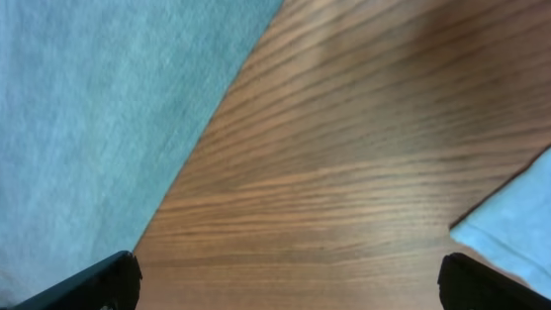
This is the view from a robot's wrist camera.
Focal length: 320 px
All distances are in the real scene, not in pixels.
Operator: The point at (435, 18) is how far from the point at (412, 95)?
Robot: approx. 4.4 cm
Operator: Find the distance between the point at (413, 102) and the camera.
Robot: approx. 19.1 cm
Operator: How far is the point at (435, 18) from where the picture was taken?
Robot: approx. 16.7 cm
